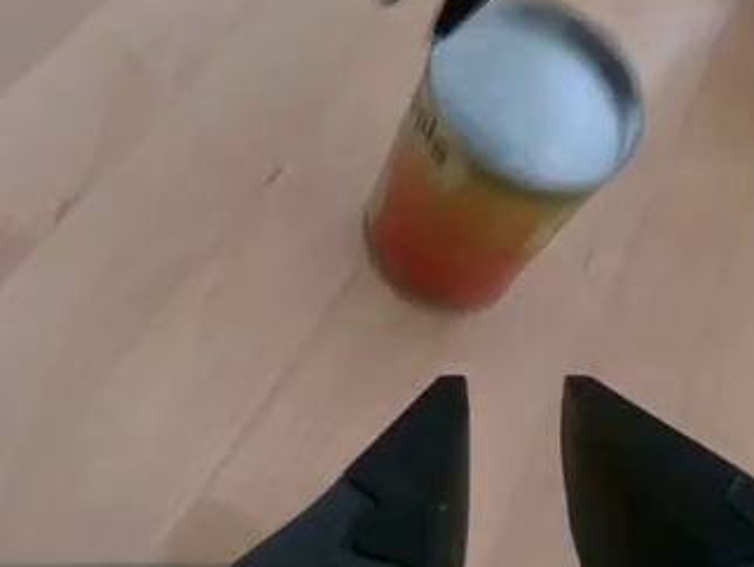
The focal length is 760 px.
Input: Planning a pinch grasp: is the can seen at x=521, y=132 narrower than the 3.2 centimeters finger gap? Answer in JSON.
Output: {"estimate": false}
